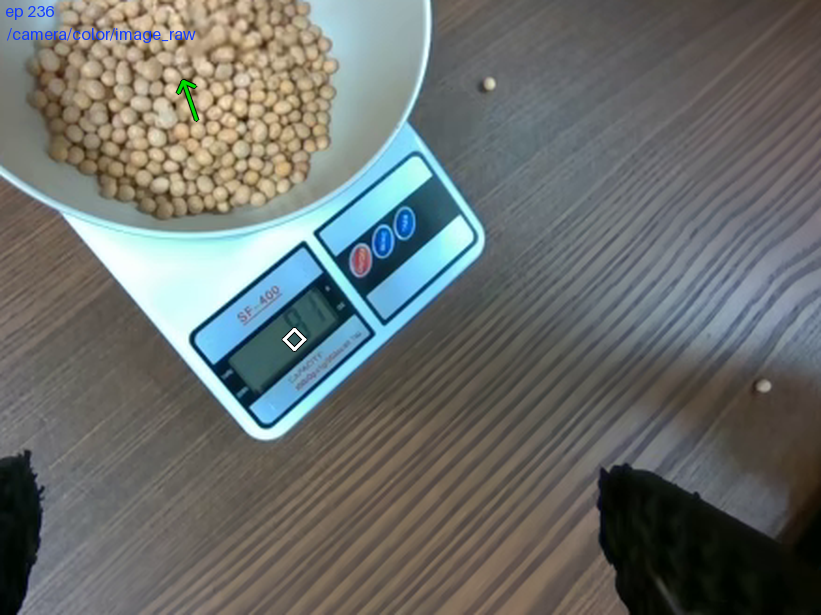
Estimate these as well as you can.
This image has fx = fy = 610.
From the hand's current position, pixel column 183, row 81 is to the left.
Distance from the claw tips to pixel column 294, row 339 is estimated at 17.9 cm.
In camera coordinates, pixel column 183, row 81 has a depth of 24.6 cm.
